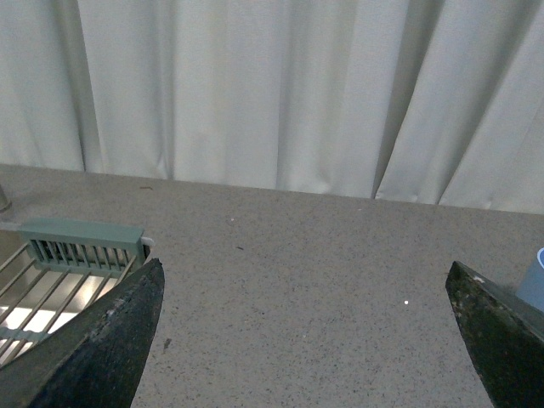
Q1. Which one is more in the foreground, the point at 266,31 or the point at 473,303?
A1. the point at 473,303

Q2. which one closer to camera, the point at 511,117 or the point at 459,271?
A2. the point at 459,271

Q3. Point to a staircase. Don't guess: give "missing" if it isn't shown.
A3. missing

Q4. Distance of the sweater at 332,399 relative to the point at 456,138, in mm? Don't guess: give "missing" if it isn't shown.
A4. missing

